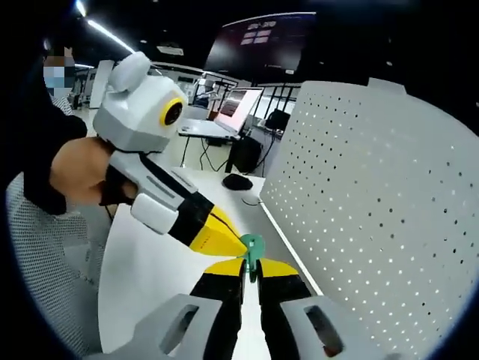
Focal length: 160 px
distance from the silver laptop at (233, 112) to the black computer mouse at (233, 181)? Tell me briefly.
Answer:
About 39.7 centimetres, straight-line.
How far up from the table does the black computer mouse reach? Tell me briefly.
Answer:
It's 1.8 centimetres tall.
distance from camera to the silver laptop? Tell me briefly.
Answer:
Estimated at 71.6 centimetres.
